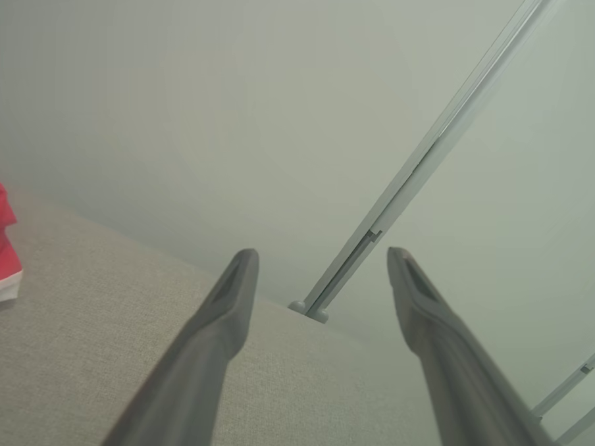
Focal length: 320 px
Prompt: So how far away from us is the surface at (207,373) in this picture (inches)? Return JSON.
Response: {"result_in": 2.7}

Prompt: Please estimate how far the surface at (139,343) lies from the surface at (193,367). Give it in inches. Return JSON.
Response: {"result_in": 10.5}

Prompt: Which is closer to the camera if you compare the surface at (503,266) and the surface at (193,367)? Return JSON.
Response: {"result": "surface at (193,367)"}

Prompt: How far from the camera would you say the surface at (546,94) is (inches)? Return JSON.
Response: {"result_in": 26.2}

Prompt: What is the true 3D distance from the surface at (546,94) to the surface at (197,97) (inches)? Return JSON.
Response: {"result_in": 29.0}

